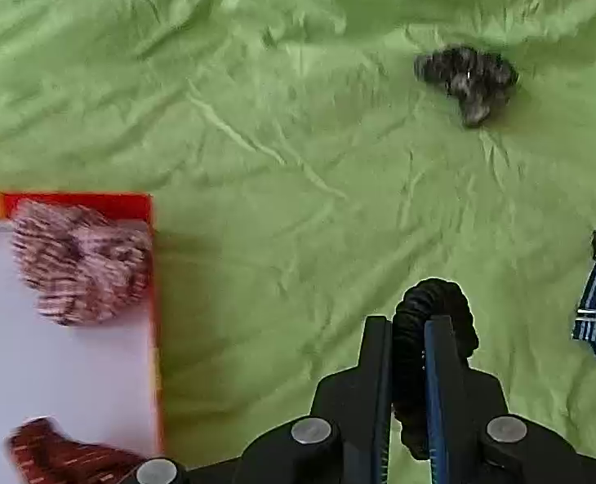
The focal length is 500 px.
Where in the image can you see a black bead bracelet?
[442, 309]

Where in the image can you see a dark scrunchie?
(469, 77)

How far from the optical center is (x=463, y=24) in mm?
503

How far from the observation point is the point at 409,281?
0.322 metres

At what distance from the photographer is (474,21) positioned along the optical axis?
0.502m

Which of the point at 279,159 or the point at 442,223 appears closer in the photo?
the point at 442,223

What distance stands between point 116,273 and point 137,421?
7.8 cm

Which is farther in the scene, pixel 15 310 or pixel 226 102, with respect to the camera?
pixel 226 102

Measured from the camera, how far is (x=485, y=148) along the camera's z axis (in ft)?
1.400

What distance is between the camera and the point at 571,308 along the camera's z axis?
316mm

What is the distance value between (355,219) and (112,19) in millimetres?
331

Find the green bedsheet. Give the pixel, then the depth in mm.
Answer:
[283,146], 400 mm

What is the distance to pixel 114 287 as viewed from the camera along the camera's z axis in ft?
0.867

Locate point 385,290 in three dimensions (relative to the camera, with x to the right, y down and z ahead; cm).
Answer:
(5.5, 3.1, 31.6)

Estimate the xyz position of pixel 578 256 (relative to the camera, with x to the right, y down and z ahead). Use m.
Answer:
(0.219, 0.015, 0.353)

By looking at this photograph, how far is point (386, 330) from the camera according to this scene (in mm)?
116

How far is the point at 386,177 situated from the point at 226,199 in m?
0.126

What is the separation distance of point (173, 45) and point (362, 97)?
209mm

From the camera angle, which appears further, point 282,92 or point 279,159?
point 282,92

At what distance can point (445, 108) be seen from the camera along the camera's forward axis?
1.520ft
